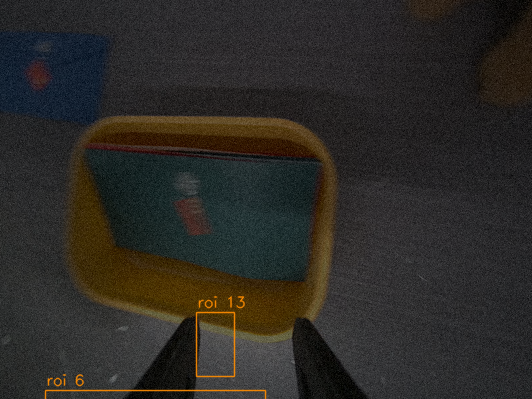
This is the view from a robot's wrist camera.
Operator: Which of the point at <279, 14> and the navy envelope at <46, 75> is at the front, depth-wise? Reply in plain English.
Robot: The closer one is the point at <279, 14>.
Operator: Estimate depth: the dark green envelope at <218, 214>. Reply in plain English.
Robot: Close to 19.1 centimetres.
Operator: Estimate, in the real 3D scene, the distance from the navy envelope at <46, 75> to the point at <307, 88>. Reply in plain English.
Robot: Approximately 36.7 centimetres.
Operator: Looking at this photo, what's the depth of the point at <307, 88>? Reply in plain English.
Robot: 23.4 centimetres, roughly.
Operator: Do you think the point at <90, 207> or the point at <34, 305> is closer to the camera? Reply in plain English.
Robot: That's the point at <90, 207>.
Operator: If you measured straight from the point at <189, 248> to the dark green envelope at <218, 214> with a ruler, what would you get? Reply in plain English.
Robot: Somewhere around 5.5 centimetres.
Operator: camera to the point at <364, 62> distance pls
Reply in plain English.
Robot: 22.4 centimetres.
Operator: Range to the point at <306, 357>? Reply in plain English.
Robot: Its depth is about 7.4 centimetres.
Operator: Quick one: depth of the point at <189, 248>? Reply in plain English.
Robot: 21.6 centimetres.
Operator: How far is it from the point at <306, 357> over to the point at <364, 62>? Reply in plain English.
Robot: 24.3 centimetres
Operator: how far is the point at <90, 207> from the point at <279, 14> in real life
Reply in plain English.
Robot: approx 27.3 centimetres
